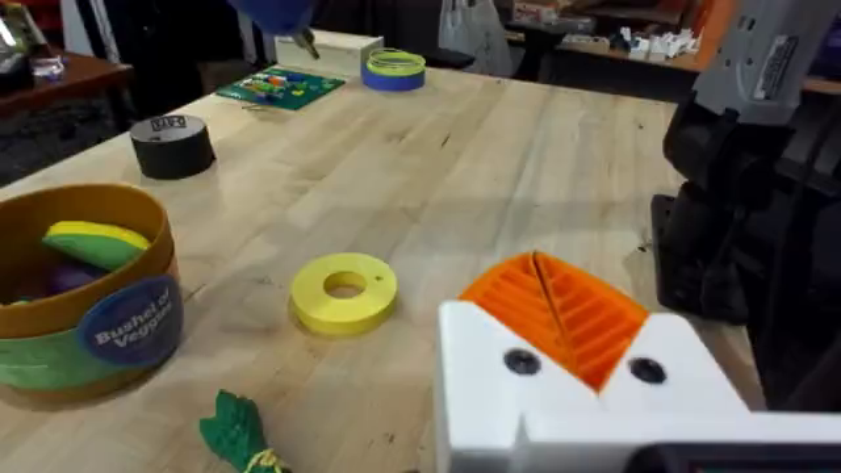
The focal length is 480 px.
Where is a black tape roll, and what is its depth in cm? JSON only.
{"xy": [171, 138], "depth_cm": 56.0}
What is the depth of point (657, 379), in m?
0.11
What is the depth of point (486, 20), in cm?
154.5
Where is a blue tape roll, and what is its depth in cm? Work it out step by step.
Position in the image: (381, 83)
Endpoints: (362, 76), (423, 83)
Apparent size = √((423 − 362)² + (83 − 76)²) = 61 px
Physical size ≈ 11.3 cm
Distance = focal length × physical size / apparent size = 480 × 11.3 / 61 = 88.9 cm
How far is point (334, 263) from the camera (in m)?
0.43
